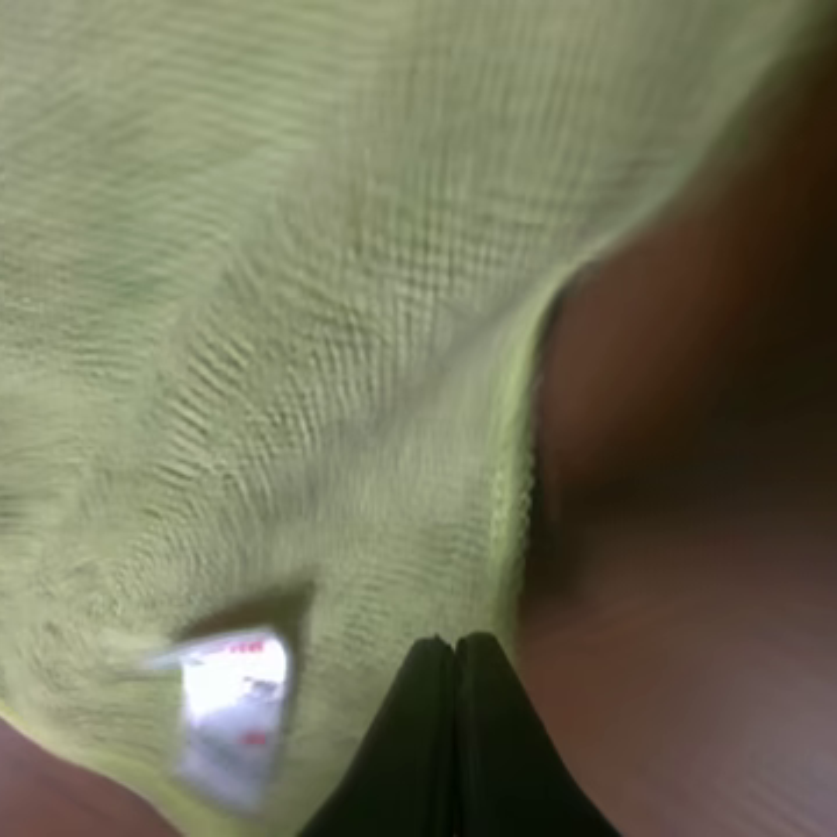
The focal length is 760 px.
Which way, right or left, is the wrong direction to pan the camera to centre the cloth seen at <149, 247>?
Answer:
right
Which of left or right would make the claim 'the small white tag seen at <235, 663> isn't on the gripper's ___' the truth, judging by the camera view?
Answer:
right
